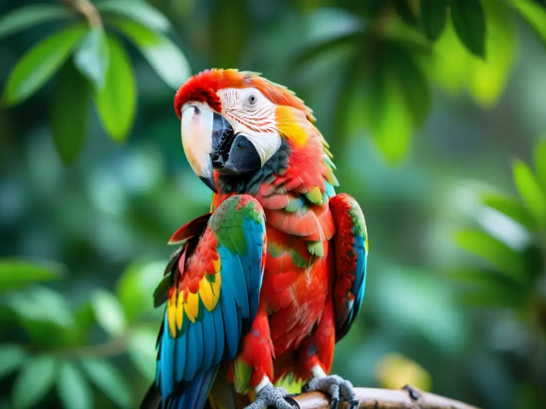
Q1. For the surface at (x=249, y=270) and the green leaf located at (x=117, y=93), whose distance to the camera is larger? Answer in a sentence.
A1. Checking the surface at (x=249, y=270) against the green leaf located at (x=117, y=93), the farther from the camera turns out to be the green leaf located at (x=117, y=93).

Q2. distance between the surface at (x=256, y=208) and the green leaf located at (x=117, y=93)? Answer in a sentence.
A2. Going straight from the surface at (x=256, y=208) to the green leaf located at (x=117, y=93) covers 30.2 cm.

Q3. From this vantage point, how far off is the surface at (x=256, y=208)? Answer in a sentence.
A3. The photo places the surface at (x=256, y=208) at a depth of 75.7 cm.

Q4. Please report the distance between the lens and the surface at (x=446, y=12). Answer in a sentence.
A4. Along the camera's viewing axis, the surface at (x=446, y=12) is 84.7 cm out.

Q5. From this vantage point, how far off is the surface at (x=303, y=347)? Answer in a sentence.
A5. The surface at (x=303, y=347) appears at a camera distance of 83.3 cm.

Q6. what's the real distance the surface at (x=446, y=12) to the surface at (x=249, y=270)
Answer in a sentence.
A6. The estimated distance from the surface at (x=249, y=270) to the surface at (x=446, y=12) is 32.8 cm.

